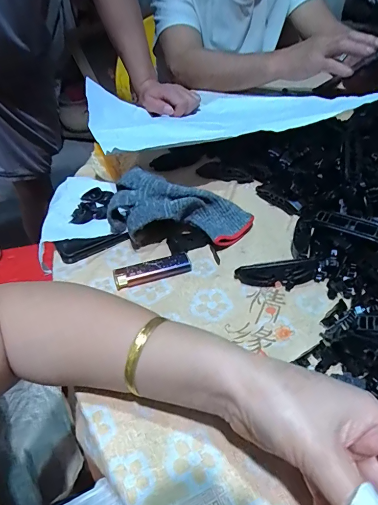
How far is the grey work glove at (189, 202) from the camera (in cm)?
41.8
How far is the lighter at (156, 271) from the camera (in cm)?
38.1
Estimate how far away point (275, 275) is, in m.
0.362
